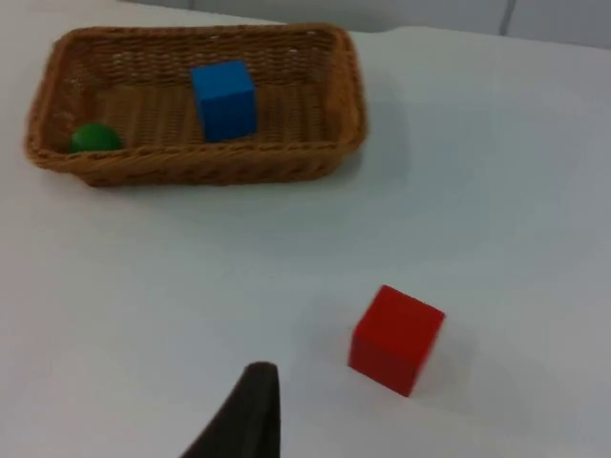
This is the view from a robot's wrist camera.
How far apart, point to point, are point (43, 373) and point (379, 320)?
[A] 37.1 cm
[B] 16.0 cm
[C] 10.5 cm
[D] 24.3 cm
D
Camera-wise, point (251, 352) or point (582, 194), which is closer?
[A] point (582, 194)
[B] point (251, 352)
B
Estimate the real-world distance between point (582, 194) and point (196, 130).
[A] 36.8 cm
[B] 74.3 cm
A
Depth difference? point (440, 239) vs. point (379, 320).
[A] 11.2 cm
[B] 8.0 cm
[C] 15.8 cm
A
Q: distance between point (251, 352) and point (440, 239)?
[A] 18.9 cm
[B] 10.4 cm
A
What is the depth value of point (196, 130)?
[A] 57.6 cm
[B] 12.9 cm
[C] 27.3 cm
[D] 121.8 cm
A
